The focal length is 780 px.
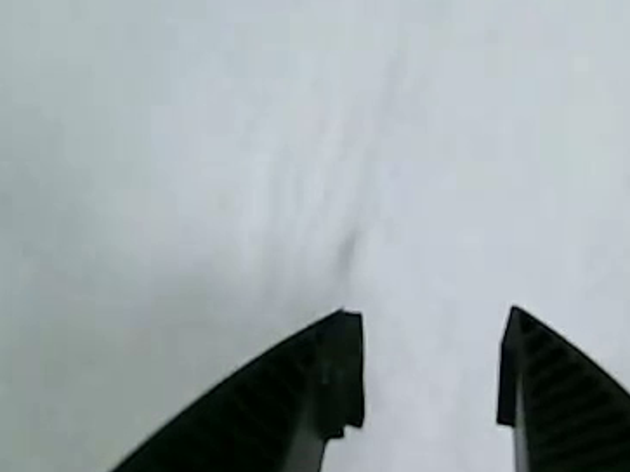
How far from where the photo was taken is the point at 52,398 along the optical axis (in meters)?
0.20

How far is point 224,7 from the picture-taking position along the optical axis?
0.786ft

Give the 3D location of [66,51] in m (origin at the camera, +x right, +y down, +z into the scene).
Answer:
(-0.073, -0.055, 0.241)

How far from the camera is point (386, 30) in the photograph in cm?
22.7

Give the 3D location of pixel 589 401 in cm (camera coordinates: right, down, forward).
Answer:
(3.8, 2.3, 10.5)

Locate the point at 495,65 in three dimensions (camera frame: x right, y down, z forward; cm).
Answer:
(5.1, -4.8, 21.6)

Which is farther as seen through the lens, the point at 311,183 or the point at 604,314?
the point at 311,183

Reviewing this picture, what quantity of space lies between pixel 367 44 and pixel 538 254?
81 mm

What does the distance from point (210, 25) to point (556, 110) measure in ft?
0.34

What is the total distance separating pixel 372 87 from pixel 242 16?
0.05 meters

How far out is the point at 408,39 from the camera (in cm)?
22.4

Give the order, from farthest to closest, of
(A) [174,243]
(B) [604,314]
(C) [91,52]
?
(C) [91,52] > (A) [174,243] > (B) [604,314]

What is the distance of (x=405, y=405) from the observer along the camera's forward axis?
181 mm

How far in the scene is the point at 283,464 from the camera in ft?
0.32

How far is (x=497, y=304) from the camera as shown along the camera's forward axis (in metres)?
0.19

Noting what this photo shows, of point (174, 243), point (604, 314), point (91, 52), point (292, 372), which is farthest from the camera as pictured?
point (91, 52)

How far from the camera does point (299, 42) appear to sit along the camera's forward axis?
23.0cm

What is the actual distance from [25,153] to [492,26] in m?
0.14

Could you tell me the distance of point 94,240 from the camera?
8.38 inches

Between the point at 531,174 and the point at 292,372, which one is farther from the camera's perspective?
the point at 531,174

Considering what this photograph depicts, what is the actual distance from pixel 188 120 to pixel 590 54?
115mm

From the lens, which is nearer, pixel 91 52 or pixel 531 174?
pixel 531 174

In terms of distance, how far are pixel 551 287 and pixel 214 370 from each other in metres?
0.08
